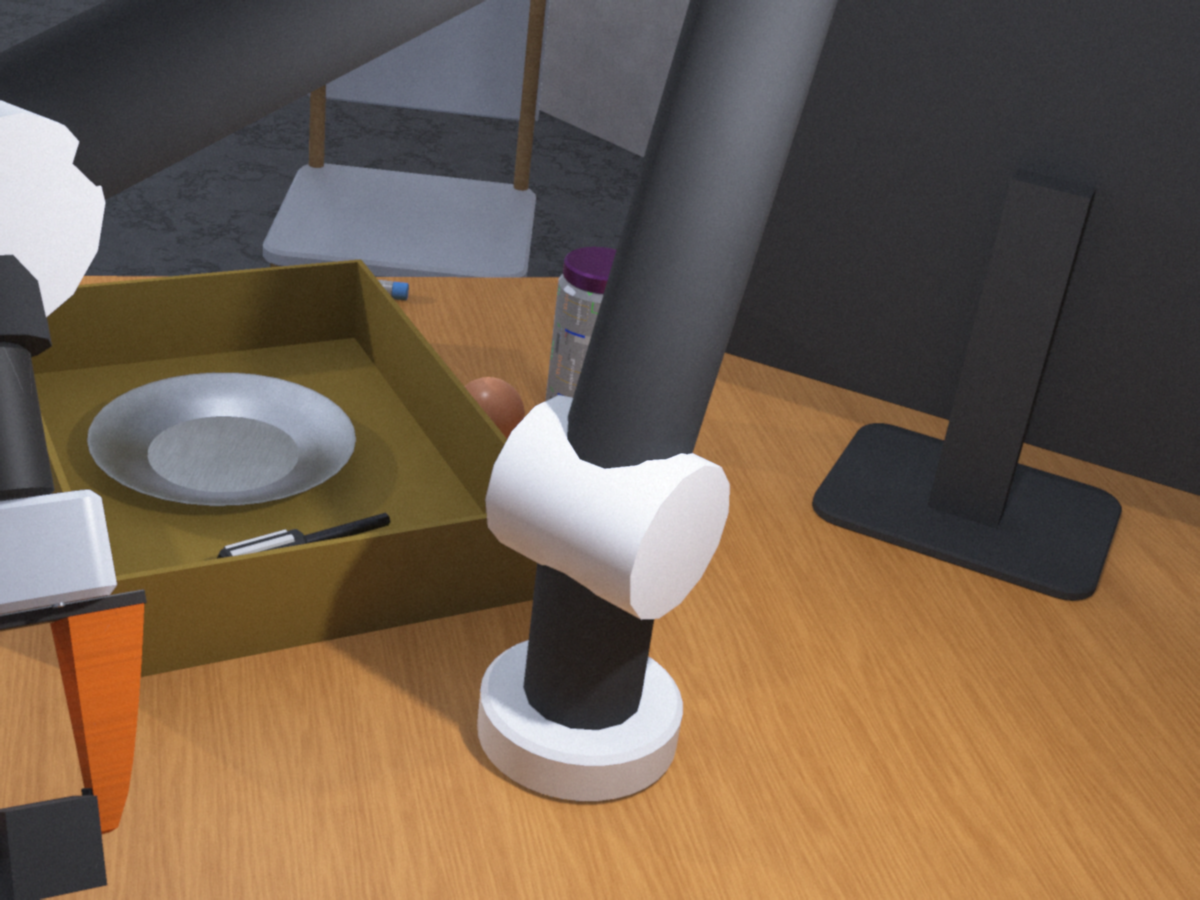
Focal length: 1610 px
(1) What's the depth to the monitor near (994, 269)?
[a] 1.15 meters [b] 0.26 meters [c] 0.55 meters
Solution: [a]
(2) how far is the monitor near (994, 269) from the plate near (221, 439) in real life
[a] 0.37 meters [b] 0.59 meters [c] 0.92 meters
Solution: [b]
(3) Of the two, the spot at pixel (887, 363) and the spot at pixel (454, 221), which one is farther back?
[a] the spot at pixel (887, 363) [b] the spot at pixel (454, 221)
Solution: [b]
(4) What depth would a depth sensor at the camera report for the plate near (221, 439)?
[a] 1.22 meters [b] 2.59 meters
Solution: [a]
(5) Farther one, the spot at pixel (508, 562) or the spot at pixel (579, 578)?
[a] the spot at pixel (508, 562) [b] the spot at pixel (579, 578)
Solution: [a]
